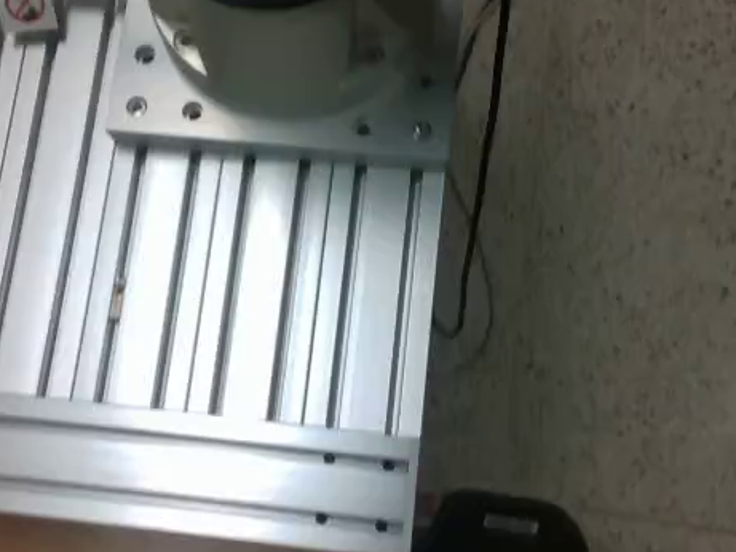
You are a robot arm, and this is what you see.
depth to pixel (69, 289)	508 mm
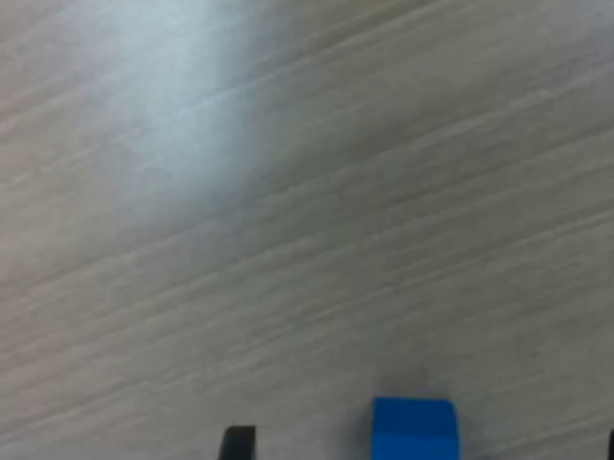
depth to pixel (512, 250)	190 mm
